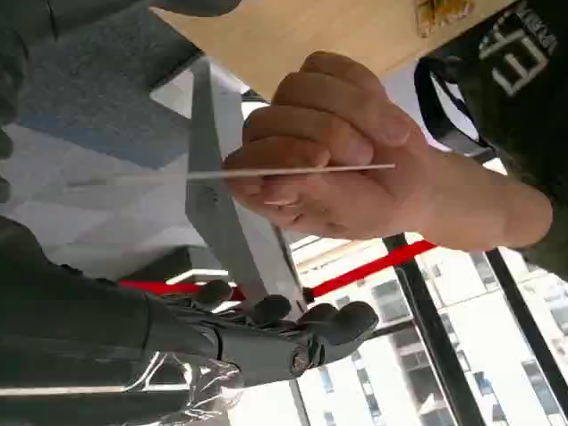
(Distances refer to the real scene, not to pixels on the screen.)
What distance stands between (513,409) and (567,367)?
511 mm

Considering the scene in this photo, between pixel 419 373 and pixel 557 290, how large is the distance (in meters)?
1.278

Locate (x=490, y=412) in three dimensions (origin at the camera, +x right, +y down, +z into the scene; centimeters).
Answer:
(163.0, 157.4, 306.5)

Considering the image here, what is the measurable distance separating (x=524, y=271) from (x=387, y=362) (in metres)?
1.369

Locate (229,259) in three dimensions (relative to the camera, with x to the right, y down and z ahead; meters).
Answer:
(-0.171, 0.144, 1.202)

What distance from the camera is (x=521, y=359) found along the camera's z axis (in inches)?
120.05

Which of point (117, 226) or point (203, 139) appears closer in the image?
point (203, 139)

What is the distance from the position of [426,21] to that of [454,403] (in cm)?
341.9

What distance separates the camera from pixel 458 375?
317.2 centimetres

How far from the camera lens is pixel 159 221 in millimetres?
2698

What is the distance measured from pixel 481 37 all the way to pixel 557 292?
10.193 feet

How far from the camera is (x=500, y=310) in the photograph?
3193 mm

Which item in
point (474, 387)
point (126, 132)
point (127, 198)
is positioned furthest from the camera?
point (474, 387)

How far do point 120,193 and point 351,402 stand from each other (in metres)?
2.711

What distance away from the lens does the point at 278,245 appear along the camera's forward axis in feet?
4.539

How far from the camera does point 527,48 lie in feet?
2.241

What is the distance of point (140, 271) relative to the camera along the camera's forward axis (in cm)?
357.7

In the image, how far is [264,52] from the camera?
412 millimetres

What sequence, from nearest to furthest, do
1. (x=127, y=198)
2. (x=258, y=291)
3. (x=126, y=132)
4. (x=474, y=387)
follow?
(x=258, y=291)
(x=126, y=132)
(x=127, y=198)
(x=474, y=387)

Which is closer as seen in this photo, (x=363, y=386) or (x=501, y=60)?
(x=501, y=60)

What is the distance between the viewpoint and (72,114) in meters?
1.456

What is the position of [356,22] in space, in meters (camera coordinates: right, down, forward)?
(0.077, -0.204, 0.417)

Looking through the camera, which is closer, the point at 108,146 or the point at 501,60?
the point at 501,60
